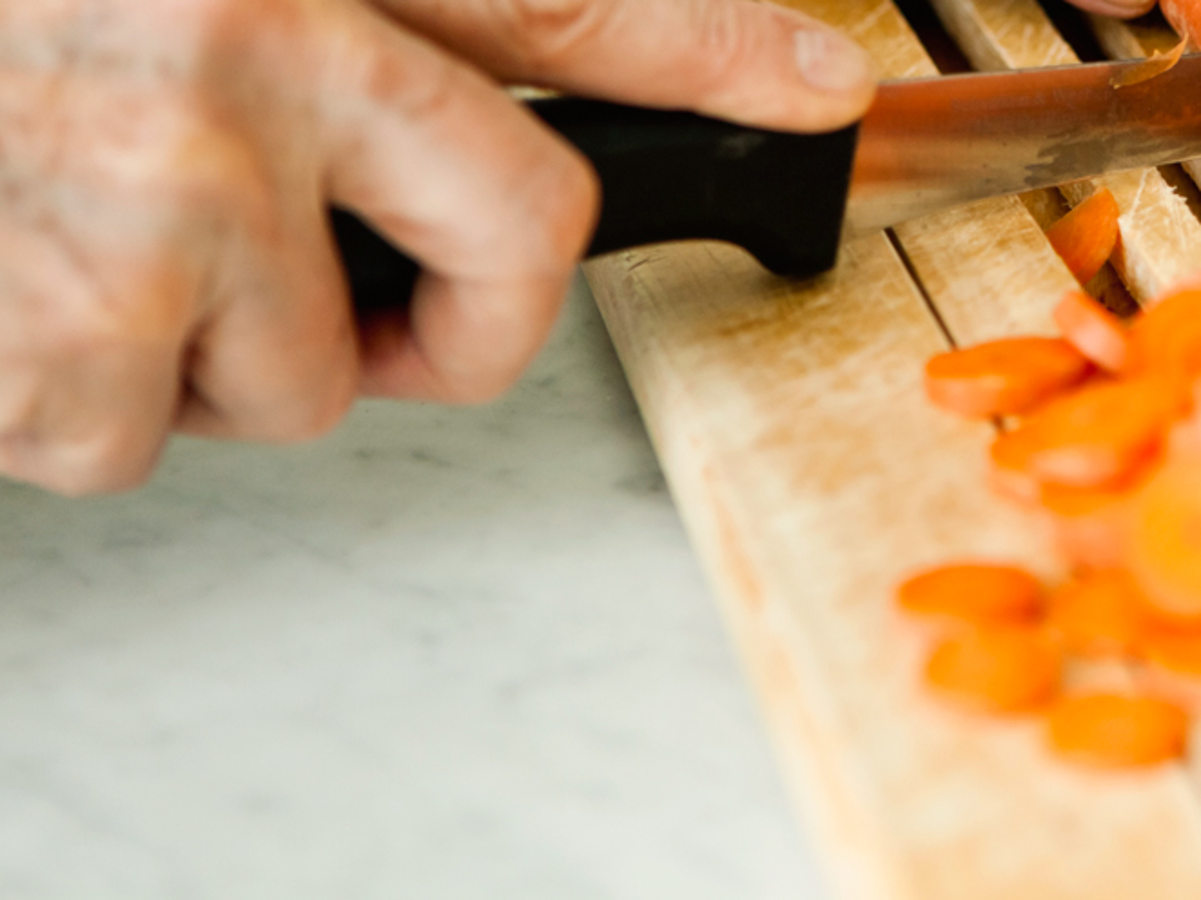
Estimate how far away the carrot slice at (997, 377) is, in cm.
61.6
